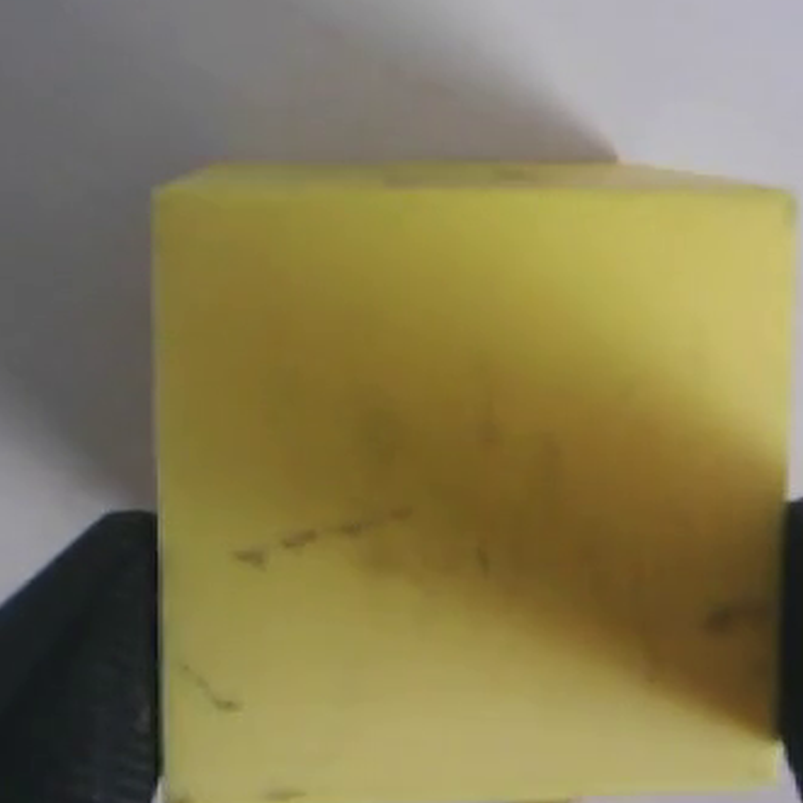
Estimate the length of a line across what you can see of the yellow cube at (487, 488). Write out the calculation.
Physical span: about 5.6 cm
Edge pixels: (161, 488), (784, 488)
Span in pixels = 784 - 161 = 623 px
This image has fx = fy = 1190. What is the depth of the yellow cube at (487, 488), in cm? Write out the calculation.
Depth = focal length * physical span / span in pixels = 1190 * 5.6 / 623 = 10.7 cm
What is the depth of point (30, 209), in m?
0.162
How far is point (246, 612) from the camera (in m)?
0.105
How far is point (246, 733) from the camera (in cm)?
10.6
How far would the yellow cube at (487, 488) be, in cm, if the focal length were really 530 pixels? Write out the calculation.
Depth = focal length * physical span / span in pixels = 530 * 5.6 / 623 = 4.8 cm
